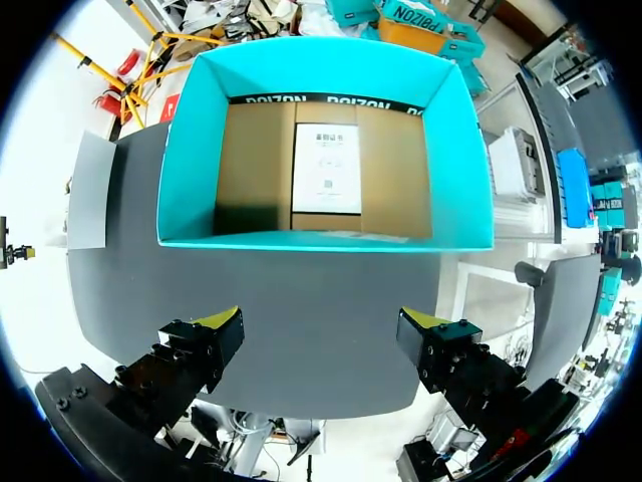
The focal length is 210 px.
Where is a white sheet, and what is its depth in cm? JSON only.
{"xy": [326, 167], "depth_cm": 34.8}
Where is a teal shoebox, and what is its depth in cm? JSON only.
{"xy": [321, 70], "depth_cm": 25.9}
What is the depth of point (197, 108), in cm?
23.2
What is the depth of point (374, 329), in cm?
35.4
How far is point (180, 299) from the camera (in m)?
0.347
